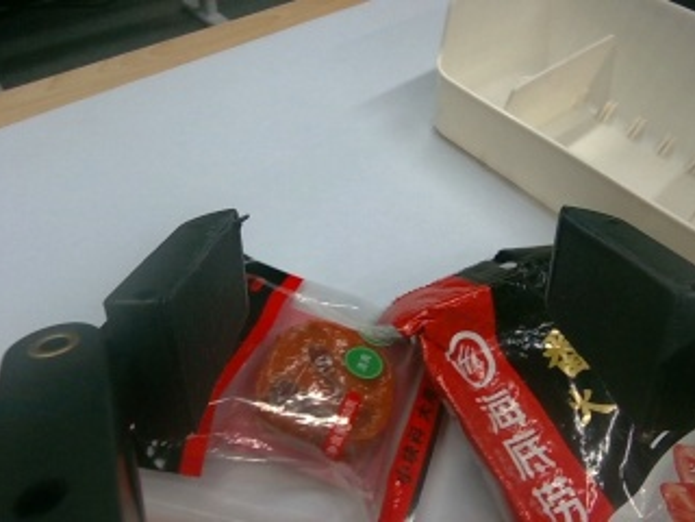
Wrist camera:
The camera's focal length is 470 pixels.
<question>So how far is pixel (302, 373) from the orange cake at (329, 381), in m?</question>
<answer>Straight line: 0.012 m.</answer>
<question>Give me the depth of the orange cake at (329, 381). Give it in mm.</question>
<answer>I'd estimate 202 mm.</answer>
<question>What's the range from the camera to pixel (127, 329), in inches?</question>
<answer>Depth: 2.9 in.</answer>
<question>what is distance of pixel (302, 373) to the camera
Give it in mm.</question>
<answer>205 mm or so.</answer>
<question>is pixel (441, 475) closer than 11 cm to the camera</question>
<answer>no</answer>
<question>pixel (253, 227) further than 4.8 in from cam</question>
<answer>yes</answer>
